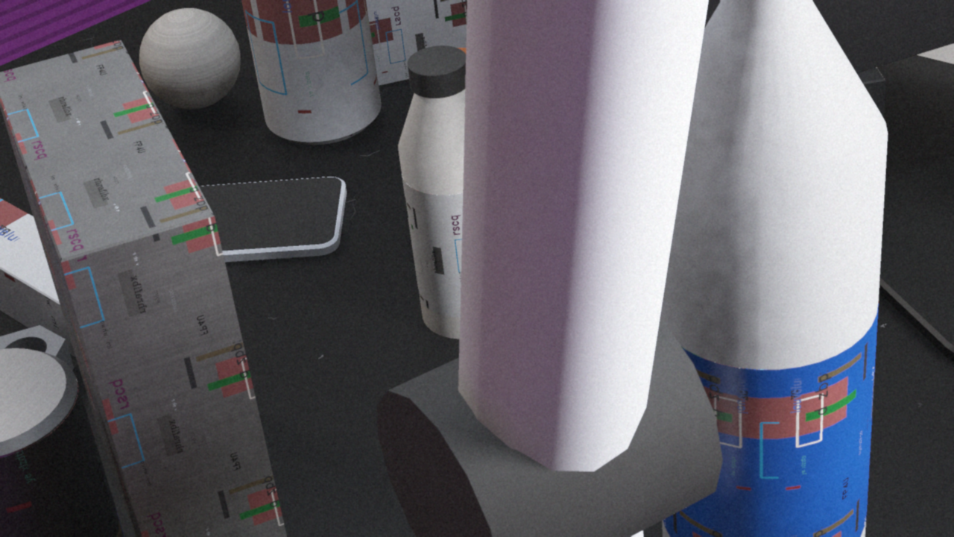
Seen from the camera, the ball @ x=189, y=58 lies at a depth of 43 inches.
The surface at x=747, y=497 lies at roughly 27 inches from the camera.
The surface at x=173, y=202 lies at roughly 26 inches from the camera.
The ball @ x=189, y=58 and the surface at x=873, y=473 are 21 inches apart.
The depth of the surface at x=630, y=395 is 21 inches.
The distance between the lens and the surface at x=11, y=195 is 43 inches.
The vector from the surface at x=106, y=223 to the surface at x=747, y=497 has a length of 11 inches.
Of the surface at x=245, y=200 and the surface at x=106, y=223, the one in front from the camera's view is the surface at x=106, y=223.
